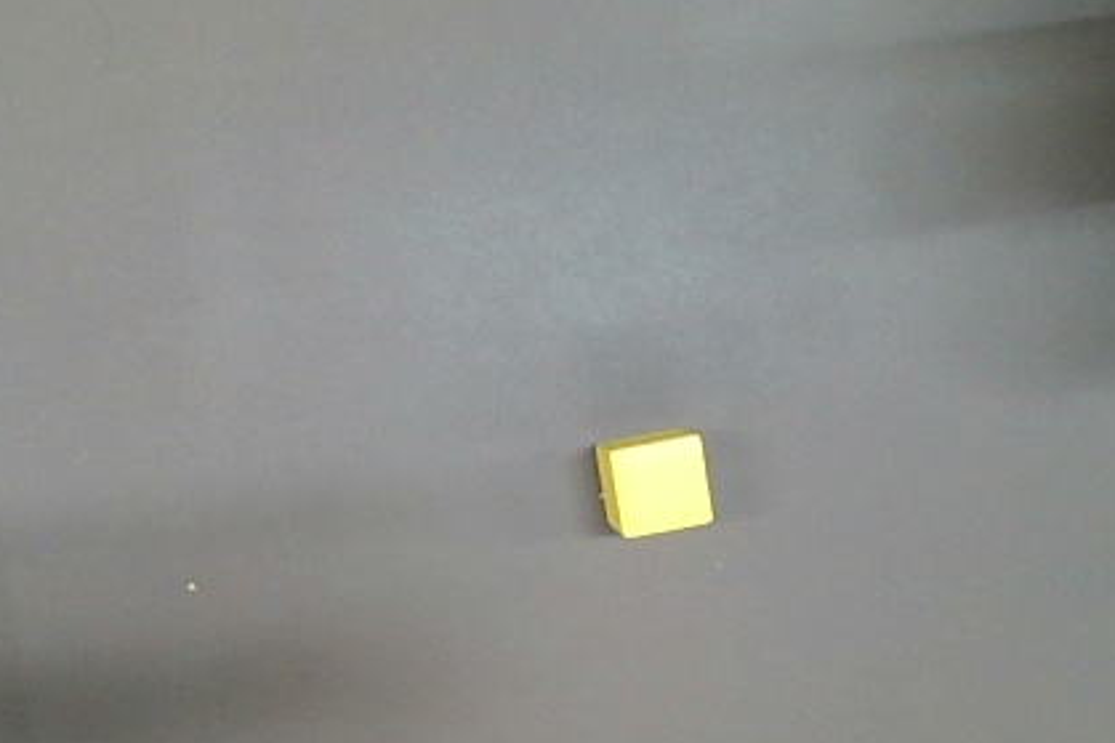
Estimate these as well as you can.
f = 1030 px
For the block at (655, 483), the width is 5.9 cm.
